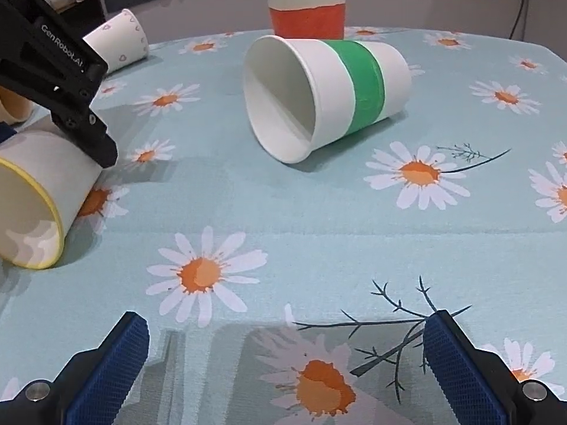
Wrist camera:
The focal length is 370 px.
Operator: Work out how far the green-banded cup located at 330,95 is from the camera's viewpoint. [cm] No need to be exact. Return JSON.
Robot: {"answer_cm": 17}
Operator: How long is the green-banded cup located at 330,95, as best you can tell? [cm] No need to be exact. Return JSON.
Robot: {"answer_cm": 10}
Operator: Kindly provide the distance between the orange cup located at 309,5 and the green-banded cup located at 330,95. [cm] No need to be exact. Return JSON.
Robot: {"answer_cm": 12}
